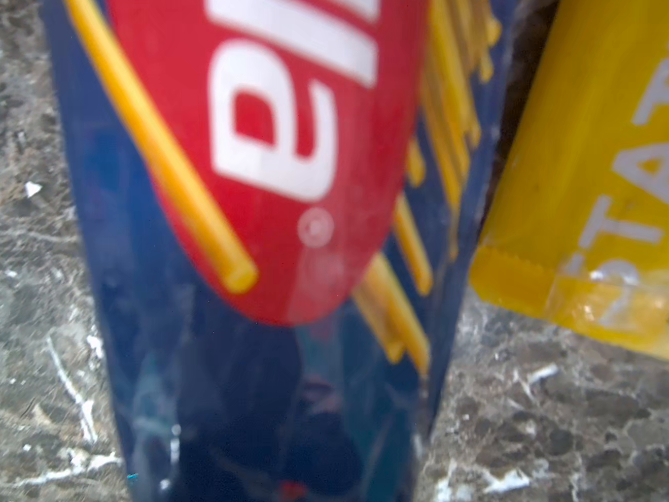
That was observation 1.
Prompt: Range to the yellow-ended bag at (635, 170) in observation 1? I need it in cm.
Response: 10.3 cm, roughly.

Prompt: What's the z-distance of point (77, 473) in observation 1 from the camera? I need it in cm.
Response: Close to 19.5 cm.

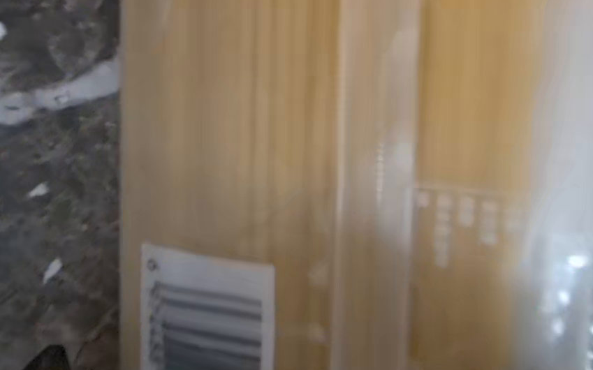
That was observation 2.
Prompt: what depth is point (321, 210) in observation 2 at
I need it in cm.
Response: I'd estimate 7.2 cm.

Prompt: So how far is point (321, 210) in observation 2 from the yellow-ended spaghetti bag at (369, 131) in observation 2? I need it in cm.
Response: 1.3 cm

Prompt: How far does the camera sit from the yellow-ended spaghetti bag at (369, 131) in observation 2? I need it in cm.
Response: It's roughly 6.8 cm from the lens.

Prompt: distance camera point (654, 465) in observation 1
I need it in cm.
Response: About 15.8 cm from the camera.

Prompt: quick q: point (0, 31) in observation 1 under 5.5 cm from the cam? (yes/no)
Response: No.

